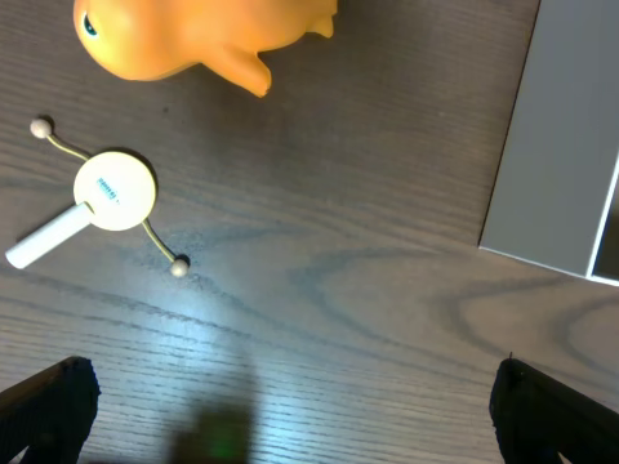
(1) Is the spot at pixel 103,129 or is the spot at pixel 470,294 the farther one from the camera? Reply in plain English.
Solution: Of the spot at pixel 103,129 and the spot at pixel 470,294, the one sitting further away is the spot at pixel 470,294.
(2) What depth would a depth sensor at the camera report for the spot at pixel 332,32 in cm? Reply in plain English.
Solution: The range from the camera to the spot at pixel 332,32 is 26.3 centimeters.
(3) How far away does the spot at pixel 574,353 sit from the point where this was shot in cm? Reply in plain English.
Solution: In this image, the depth of the spot at pixel 574,353 is roughly 34.3 centimeters.
(4) For this image, determine the depth of the spot at pixel 45,196. In cm, please. Reply in plain English.
Solution: As far as I can tell, the spot at pixel 45,196 is 26.2 centimeters from the camera.
(5) If I drew a straight line from the spot at pixel 45,196 to the spot at pixel 103,129, how long would it be in cm? Reply in plain English.
Solution: From the spot at pixel 45,196 to the spot at pixel 103,129 it is 5.8 centimeters.
(6) Need depth of the spot at pixel 326,231 from the camera. In cm, please. Reply in plain English.
Solution: The estimated depth of the spot at pixel 326,231 from the camera is 29.6 centimeters.
